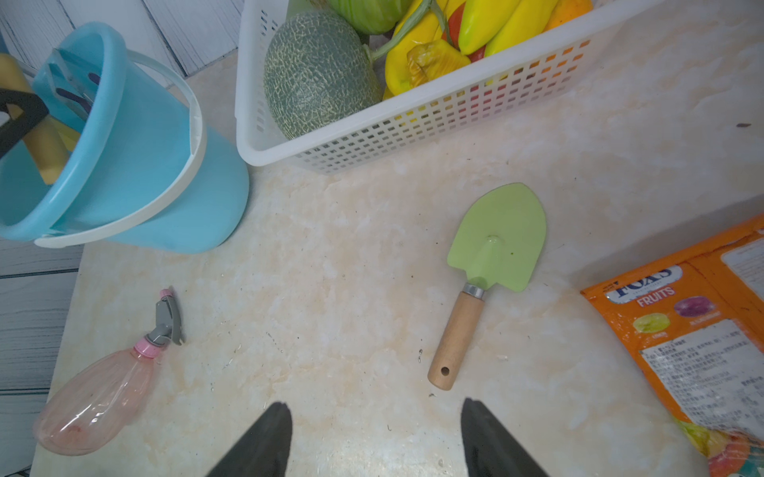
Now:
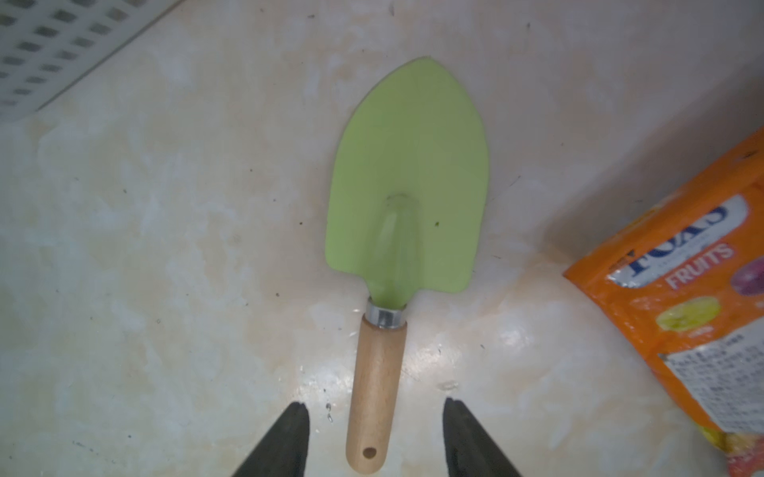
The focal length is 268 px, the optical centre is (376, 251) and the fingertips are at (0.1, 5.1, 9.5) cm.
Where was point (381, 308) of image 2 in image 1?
[473, 285]
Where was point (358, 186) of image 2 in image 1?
[474, 228]
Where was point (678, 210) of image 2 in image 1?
[645, 267]
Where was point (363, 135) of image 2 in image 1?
[481, 207]
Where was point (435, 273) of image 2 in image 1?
[506, 277]
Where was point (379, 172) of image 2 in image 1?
[486, 224]
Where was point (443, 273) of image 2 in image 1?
[511, 278]
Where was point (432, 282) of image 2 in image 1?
[504, 282]
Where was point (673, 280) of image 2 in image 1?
[641, 302]
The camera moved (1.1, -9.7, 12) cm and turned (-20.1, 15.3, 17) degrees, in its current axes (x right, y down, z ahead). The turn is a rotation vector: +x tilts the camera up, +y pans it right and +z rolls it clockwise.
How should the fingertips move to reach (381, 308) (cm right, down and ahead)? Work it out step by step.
Match in image 1: (473, 285)
Lens distortion: small
Corrected for the turn = (473, 285) rotated by (20.1, -15.3, -17) degrees = (391, 172)
Parallax in y = 172 − 308 = -136 px
Pixels from centre = 172 − 251 = -79 px
Depth = (focal length × move down − pixels from centre × move ahead) / parallax = (268 × (-9.7) − (-79) × 12) / (-136) = (-2599.6 − (-948)) / (-136) = -1651.6 / (-136) = 12.1 cm
Right of the camera ≈ 0.2 cm
Down from the camera ≈ 2.4 cm
From the fingertips = (right, down, depth) − fingertips = (0.2, 2.4, 12.1) − (0.1, 5.1, 9.5) = (0.1, -2.7, 2.6) cm
If I closed now, would that point be between the fingertips? no
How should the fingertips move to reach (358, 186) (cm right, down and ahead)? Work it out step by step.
Match in image 1: (474, 228)
Lens distortion: small
Corrected for the turn = (474, 228) rotated by (20.1, -15.3, -17) degrees = (379, 112)
Parallax in y = 112 − 186 = -74 px
Pixels from centre = 112 − 251 = -139 px
Depth = (focal length × move down − pixels from centre × move ahead) / parallax = (268 × (-9.7) − (-139) × 12) / (-74) = (-2599.6 − (-1668)) / (-74) = -931.6 / (-74) = 12.6 cm
Right of the camera ≈ -0.8 cm
Down from the camera ≈ -2.9 cm
From the fingertips = (right, down, depth) − fingertips = (-0.8, -2.9, 12.6) − (0.1, 5.1, 9.5) = (-0.9, -8.0, 3.1) cm
If I closed now, would that point be between the fingertips? no
